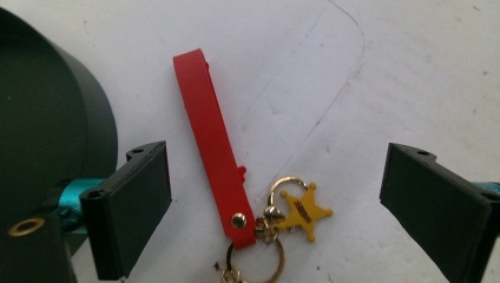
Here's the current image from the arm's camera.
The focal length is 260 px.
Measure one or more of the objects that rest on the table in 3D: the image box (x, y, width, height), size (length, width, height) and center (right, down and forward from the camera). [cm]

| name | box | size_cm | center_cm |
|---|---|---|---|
| red strap keychain | [173, 50, 83, 199] | [10.5, 1.9, 1.5] | [-1.8, 0.3, 13.6] |

